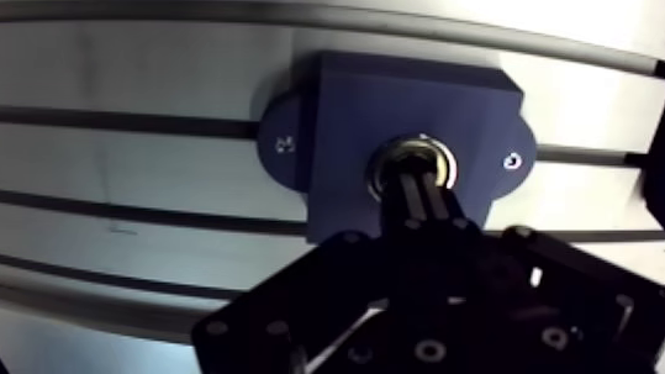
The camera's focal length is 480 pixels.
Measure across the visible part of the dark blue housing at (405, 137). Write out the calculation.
Real size ~ 11.3 cm
Edges: (258, 153), (527, 125)
Size in the image = sqrt((527 - 258)**2 + (153 - 125)**2) = 270 px
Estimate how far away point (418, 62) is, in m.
0.176
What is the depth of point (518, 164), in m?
0.194
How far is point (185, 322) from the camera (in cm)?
24.9
